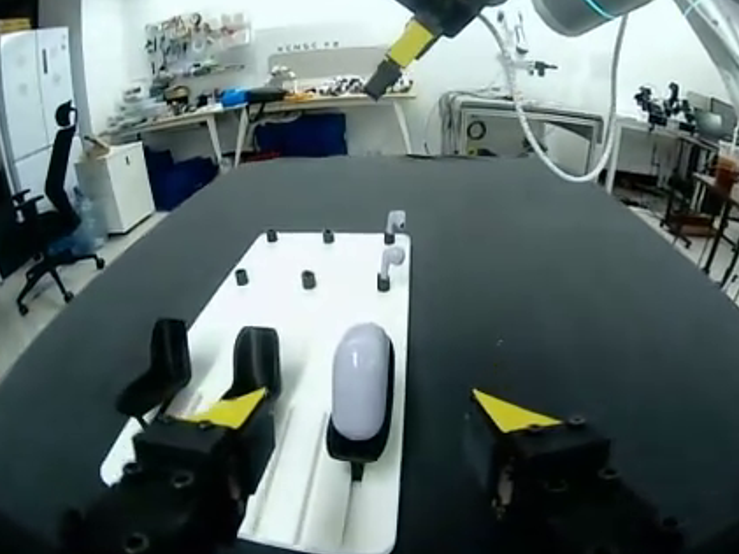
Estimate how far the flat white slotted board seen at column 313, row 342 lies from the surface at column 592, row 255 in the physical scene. ~12 inches.
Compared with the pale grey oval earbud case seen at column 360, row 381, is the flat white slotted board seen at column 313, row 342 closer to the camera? Nope.
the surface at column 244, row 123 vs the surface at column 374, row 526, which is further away The surface at column 244, row 123.
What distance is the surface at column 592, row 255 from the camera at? ~14 inches.
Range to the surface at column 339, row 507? ~6 inches.
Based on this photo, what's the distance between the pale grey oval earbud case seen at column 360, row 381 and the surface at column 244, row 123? ~107 inches.
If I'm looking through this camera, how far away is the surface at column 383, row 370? ~6 inches.
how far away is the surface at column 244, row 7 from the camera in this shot ~96 inches.
